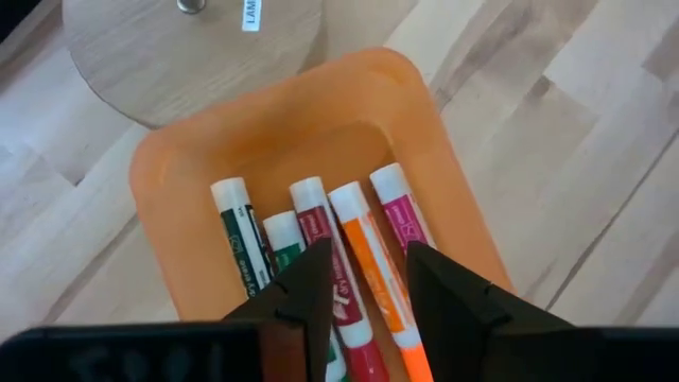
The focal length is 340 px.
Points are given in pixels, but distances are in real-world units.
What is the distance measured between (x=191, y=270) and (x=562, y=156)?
0.22 meters

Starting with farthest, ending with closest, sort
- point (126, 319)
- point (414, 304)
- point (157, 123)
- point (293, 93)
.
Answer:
point (126, 319), point (157, 123), point (293, 93), point (414, 304)

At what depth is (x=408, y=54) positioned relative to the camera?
0.21m

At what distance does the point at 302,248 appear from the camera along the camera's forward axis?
186 millimetres

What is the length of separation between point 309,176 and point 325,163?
1.2 cm

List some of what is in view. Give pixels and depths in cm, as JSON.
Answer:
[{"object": "orange bin", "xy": [297, 138], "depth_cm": 20.5}]

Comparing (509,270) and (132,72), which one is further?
(509,270)

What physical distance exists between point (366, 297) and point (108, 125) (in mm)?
187

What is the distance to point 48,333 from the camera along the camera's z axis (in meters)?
0.04

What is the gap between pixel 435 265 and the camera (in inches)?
3.35

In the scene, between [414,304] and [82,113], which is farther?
[82,113]

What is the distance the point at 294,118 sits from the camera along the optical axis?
18.4 cm

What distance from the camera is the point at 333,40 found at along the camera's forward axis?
213mm

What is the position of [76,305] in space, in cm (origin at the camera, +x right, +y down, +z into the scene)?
(-15.6, 6.5, 20.0)

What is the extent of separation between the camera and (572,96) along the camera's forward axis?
0.21 m

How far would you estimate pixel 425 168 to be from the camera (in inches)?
6.83

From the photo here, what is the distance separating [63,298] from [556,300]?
290mm

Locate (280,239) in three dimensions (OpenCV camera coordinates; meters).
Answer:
(-0.033, 0.024, 0.184)
